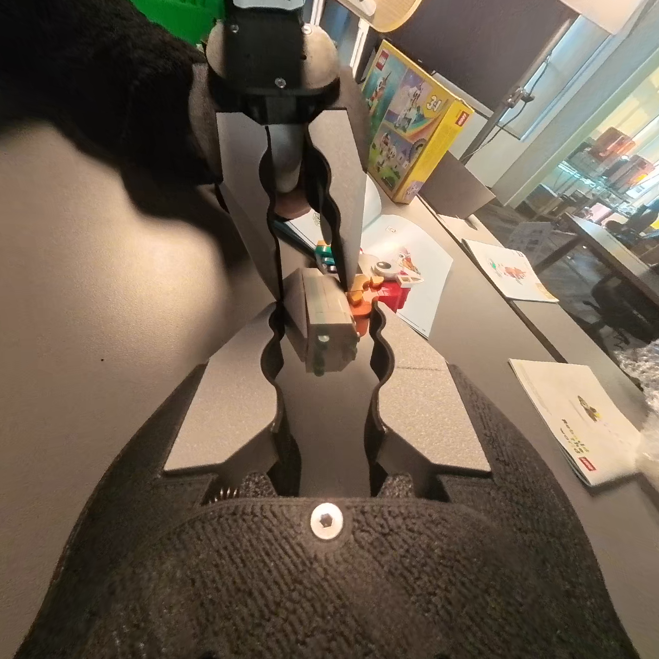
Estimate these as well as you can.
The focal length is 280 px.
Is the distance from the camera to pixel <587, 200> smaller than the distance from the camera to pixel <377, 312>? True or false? false
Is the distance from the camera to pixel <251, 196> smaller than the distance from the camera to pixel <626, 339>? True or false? true
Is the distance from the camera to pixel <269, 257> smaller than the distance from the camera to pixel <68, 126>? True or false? true
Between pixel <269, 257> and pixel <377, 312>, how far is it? Measured point to point, pixel <377, 312> and pixel <269, 257> are 5.8 centimeters apart.
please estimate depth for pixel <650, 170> Pixel <650, 170> appears at a camera distance of 433.7 centimeters.
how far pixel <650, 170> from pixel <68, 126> As the crow flies, pixel <650, 170> to pixel <68, 126> is 705.5 centimeters.
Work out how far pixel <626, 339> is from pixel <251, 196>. Taking depth into account, pixel <626, 339> and pixel <251, 196> are 291.9 centimeters apart.
